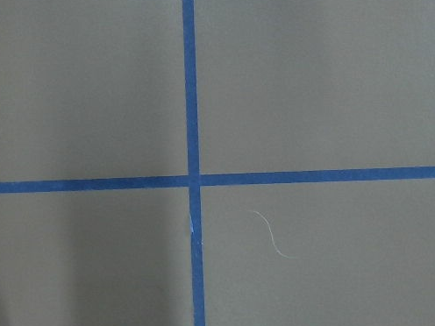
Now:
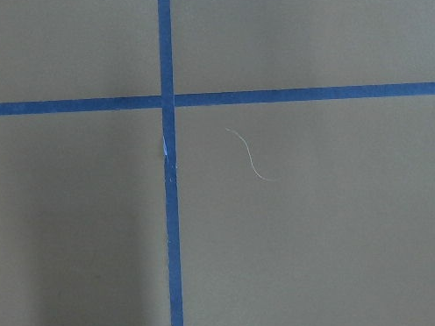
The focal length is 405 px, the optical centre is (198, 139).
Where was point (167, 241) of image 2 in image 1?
[193, 312]
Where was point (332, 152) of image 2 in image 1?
[350, 232]
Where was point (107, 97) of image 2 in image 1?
[138, 176]
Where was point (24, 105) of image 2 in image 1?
[62, 183]
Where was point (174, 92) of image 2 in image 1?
[201, 172]
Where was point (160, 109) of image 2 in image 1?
[186, 188]
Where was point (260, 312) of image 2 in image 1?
out of view
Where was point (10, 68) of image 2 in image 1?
[50, 149]
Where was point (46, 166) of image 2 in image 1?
[82, 239]
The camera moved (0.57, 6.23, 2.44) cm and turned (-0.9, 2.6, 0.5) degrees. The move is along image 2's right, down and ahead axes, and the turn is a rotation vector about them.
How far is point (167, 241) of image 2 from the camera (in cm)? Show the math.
Same point in image 1: (193, 312)
Lens distortion: small
With the camera's turn undone = (193, 312) rotated by (0.9, -2.6, -0.5) degrees = (176, 305)
Parallax in y = 305 − 241 = 64 px
Pixels from centre = 305 − 139 = 166 px
Depth = (focal length × move down − pixels from centre × move ahead) / parallax = (405 × 6.23 − 166 × 2.44) / 64 = (2523.15 − 405.04) / 64 = 2118.11 / 64 = 33.1 cm
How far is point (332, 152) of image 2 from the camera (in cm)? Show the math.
Same point in image 1: (350, 232)
Lens distortion: small
With the camera's turn undone = (350, 232) rotated by (0.9, -2.6, -0.5) degrees = (330, 223)
Parallax in y = 223 − 152 = 71 px
Pixels from centre = 223 − 139 = 84 px
Depth = (focal length × move down − pixels from centre × move ahead) / parallax = (405 × 6.23 − 84 × 2.44) / 71 = (2523.15 − 204.96) / 71 = 2318.19 / 71 = 32.7 cm
